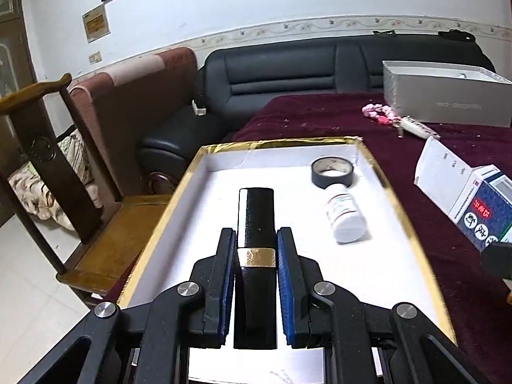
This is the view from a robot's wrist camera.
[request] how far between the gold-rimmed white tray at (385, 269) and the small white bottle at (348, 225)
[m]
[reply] 0.053 m
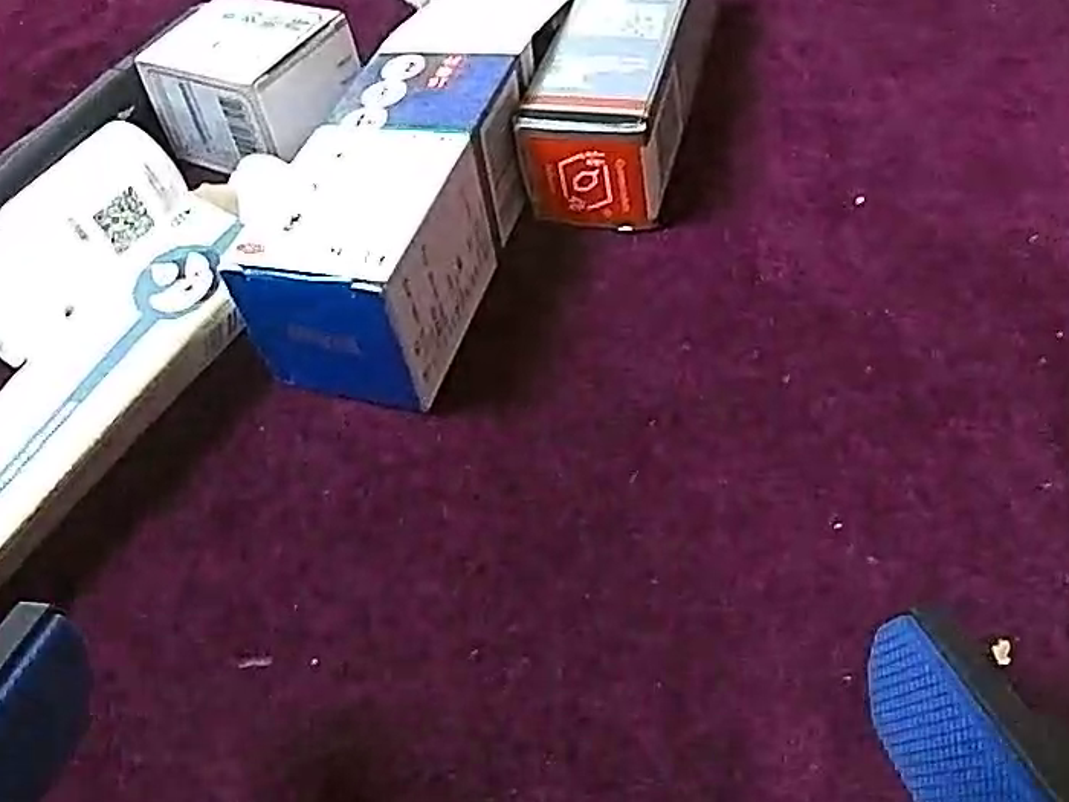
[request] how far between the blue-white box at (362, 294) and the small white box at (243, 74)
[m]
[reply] 0.079 m
